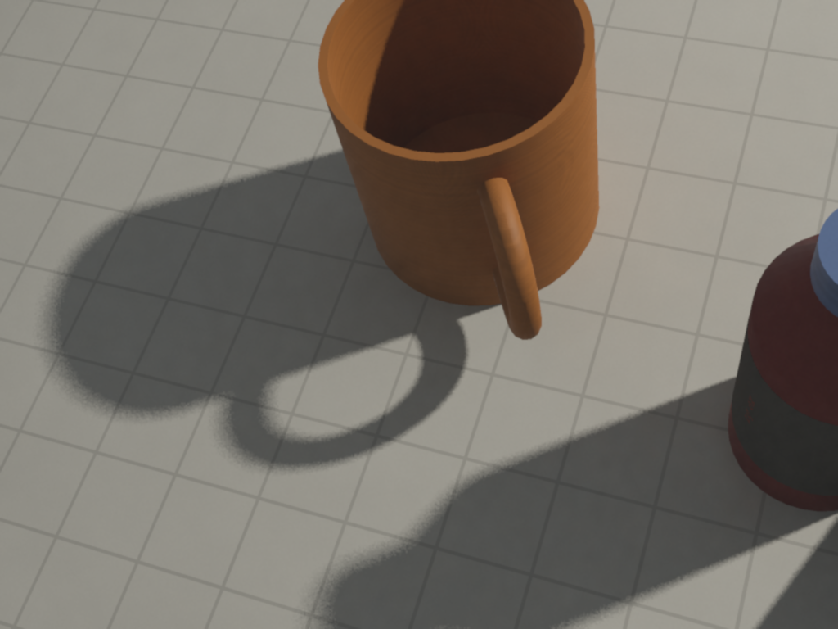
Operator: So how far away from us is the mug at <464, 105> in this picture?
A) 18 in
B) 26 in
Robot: A) 18 in
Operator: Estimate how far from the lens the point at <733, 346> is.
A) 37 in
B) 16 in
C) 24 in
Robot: B) 16 in
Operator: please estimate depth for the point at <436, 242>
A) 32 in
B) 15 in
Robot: B) 15 in
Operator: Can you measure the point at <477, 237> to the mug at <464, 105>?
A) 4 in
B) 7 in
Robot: A) 4 in
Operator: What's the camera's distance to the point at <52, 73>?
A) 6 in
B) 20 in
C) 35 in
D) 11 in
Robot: B) 20 in
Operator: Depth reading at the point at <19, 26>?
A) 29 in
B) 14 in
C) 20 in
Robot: C) 20 in
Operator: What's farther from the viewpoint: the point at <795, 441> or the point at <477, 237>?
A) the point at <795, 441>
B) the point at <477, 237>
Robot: B) the point at <477, 237>
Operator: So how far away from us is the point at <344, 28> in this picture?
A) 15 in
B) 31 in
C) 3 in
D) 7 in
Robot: A) 15 in
